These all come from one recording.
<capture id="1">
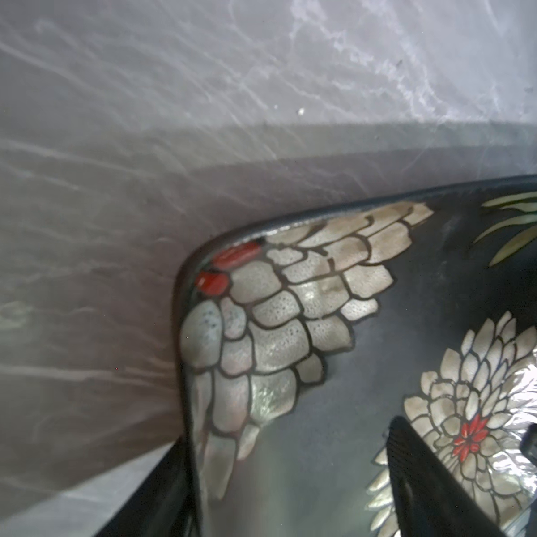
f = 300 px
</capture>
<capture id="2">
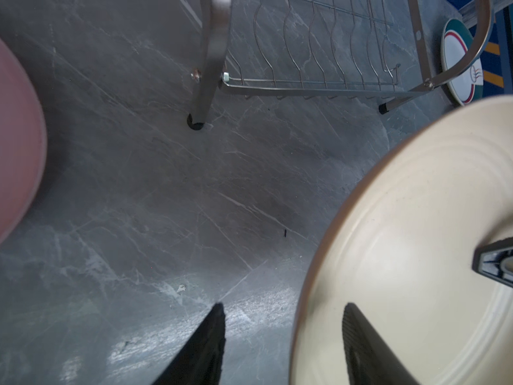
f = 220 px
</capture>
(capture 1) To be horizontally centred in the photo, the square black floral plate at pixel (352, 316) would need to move left.
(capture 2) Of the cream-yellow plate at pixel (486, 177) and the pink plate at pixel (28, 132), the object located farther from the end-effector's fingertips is the pink plate.
